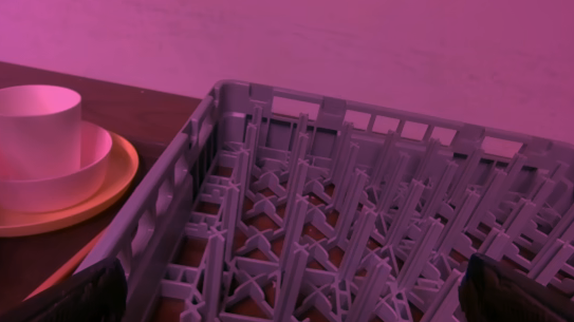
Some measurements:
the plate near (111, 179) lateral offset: Left by 0.191 m
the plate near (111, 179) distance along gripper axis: 0.252 m
